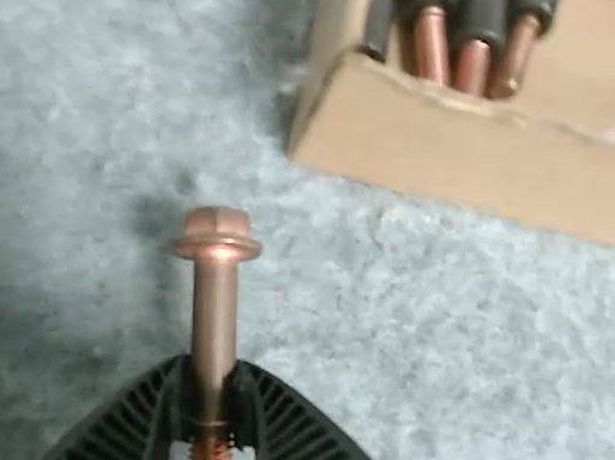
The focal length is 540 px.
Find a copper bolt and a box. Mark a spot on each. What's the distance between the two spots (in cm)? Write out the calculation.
Copper bolt: at (429, 34), depth ≈ 17.6 cm
Box: at (528, 159), depth ≈ 13.7 cm
Offset in the image plane ≈ 5.0 cm
Depth offset = 17.6 − 13.7 = 3.9 cm
Distance = √(offset in the image plane² + depth offset²) = √(5.0² + 3.9²) = 6.3 cm
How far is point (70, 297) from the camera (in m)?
0.136
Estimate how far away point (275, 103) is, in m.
0.168
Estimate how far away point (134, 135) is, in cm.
15.5
